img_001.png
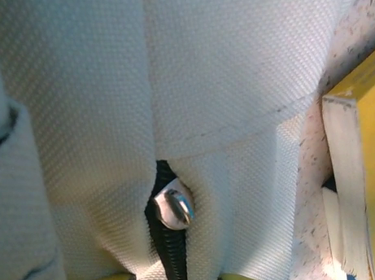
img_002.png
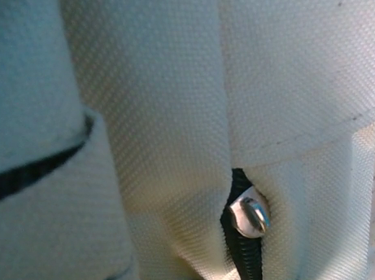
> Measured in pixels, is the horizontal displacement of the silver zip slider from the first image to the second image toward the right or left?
right
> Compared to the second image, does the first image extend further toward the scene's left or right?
right
